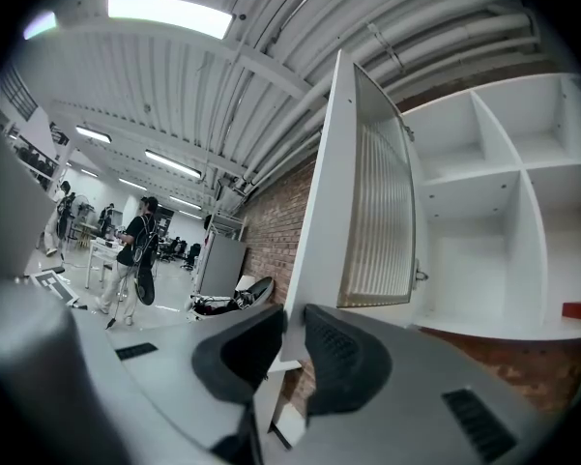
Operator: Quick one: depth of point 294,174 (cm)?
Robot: 166.5cm
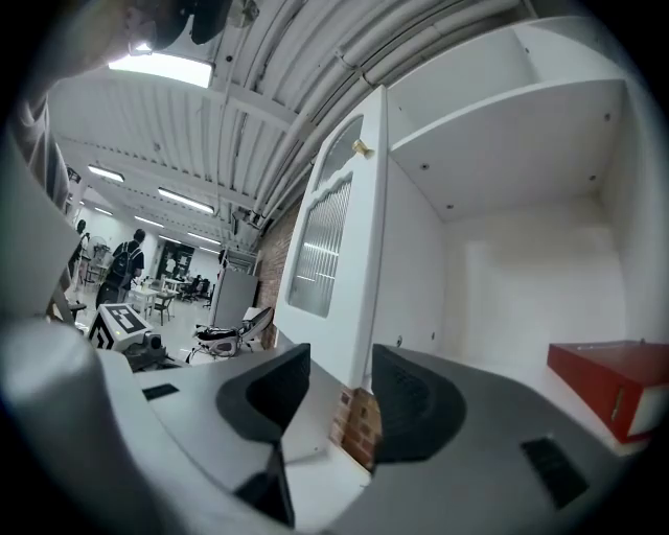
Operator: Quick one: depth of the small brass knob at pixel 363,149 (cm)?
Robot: 22.1cm
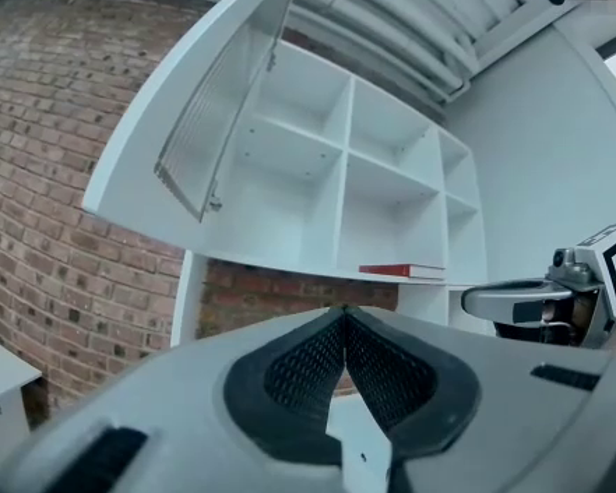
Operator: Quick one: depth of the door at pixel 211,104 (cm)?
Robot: 21.0cm
